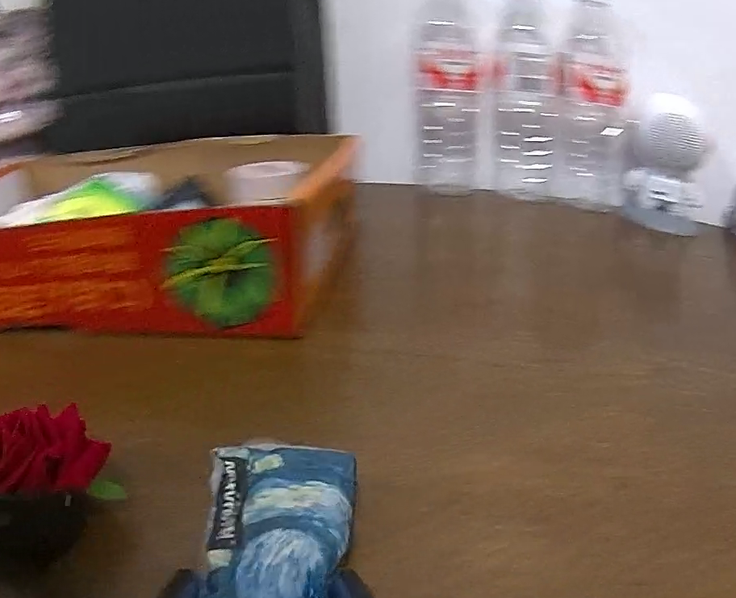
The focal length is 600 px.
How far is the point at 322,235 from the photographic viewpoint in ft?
1.104

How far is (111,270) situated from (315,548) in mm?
210

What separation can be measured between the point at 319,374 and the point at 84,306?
0.136m

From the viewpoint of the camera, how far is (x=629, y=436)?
232mm

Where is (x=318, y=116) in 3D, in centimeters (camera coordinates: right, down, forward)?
(-4.0, -16.8, 53.3)

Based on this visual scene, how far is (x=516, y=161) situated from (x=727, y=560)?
461 mm

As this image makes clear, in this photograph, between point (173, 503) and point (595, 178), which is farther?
point (595, 178)

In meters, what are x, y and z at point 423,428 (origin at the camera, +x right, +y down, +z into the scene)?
(0.022, 0.050, 0.234)

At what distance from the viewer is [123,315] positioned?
298mm

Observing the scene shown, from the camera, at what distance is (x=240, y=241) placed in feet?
0.893

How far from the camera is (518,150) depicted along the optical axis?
1.850ft

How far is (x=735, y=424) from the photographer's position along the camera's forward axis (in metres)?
0.243

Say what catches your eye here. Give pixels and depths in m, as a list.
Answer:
- small white speaker [667,172]: 0.517 m
- brown wooden table [550,378]: 0.271 m
- black paper bag [183,14]: 0.462 m

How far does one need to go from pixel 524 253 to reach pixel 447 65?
0.198m

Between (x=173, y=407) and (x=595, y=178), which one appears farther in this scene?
(x=595, y=178)

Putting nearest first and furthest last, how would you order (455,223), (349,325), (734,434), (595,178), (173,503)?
(173,503) → (734,434) → (349,325) → (455,223) → (595,178)

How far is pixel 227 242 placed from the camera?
0.273 meters

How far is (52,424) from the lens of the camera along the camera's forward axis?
186mm
